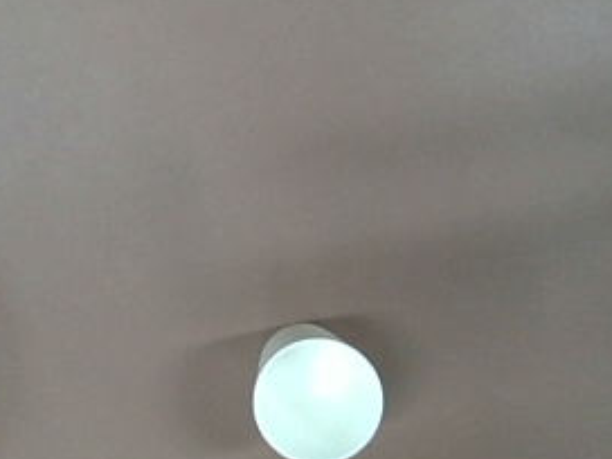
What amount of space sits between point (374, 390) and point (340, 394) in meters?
0.02

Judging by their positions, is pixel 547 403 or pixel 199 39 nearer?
pixel 199 39

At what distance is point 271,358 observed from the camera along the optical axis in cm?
51.7

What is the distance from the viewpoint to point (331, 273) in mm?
598

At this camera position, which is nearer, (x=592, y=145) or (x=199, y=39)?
(x=199, y=39)

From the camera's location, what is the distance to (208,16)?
1.855ft

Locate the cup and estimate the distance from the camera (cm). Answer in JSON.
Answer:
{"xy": [318, 397], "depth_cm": 52.0}

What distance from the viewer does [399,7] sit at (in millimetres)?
581

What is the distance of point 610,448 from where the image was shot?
25.13 inches

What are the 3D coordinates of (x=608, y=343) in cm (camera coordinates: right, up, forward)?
(20.5, -7.8, 62.9)

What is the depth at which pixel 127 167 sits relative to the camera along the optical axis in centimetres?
57.1

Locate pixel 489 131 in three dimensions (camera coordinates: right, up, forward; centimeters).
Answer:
(12.0, 6.5, 59.9)

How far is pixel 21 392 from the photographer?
58.1 centimetres

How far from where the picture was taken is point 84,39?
55.6cm

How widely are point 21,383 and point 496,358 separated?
0.33 metres

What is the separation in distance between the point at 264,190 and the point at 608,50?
245 millimetres

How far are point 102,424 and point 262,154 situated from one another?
21.5 centimetres
